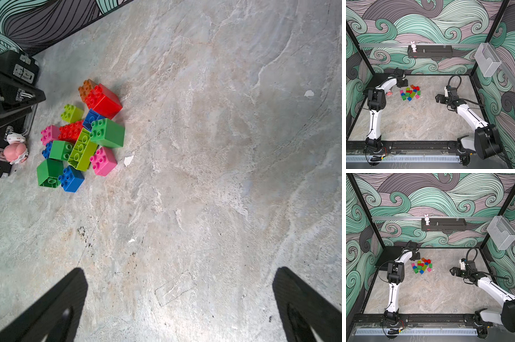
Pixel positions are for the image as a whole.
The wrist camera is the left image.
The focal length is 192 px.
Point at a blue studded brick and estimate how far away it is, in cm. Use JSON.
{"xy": [71, 178], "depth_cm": 33.5}
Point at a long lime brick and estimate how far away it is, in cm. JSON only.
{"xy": [81, 149], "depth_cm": 34.6}
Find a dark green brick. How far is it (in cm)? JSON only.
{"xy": [107, 133], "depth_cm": 29.3}
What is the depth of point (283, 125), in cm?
21.3
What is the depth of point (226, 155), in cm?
23.5
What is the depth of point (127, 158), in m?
0.31
